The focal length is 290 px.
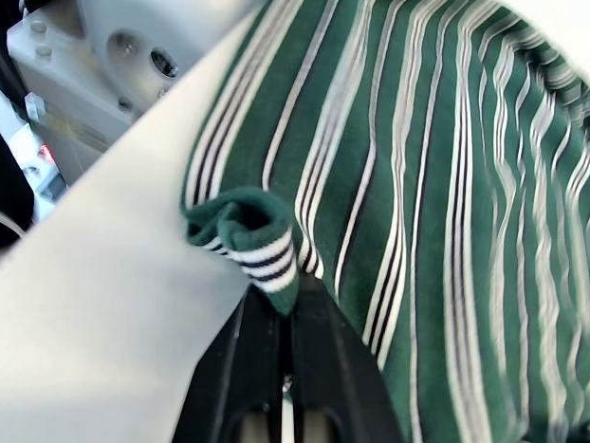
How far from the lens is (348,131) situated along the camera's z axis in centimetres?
12.2

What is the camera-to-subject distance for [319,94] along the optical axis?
0.122 metres

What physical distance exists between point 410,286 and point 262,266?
6.9cm

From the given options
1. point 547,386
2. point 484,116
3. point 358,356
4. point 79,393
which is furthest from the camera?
point 484,116

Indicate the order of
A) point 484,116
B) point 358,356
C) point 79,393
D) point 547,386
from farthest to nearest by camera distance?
point 484,116 → point 547,386 → point 79,393 → point 358,356

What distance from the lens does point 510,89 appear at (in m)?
0.213

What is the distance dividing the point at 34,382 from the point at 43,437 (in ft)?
0.068

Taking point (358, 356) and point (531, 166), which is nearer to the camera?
point (358, 356)

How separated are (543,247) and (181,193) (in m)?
0.202

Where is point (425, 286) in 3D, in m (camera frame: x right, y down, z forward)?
(0.052, 0.026, 0.114)

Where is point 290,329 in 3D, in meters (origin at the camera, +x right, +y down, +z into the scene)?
(-0.001, 0.025, 0.065)

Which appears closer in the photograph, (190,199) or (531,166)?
(190,199)

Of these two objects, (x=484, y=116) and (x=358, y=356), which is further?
(x=484, y=116)

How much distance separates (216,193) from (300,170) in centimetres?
3.1

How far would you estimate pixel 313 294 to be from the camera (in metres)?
0.068

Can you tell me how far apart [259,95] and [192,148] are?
3.3 cm

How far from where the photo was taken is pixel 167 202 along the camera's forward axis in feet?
0.330

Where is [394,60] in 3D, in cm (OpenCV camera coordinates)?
(5.2, -8.4, 15.7)

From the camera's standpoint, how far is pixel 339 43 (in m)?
0.138

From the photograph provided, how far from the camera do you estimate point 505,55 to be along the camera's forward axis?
0.726 feet

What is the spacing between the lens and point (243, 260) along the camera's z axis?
0.223 ft

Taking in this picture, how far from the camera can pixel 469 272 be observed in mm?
126

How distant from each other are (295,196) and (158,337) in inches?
2.67
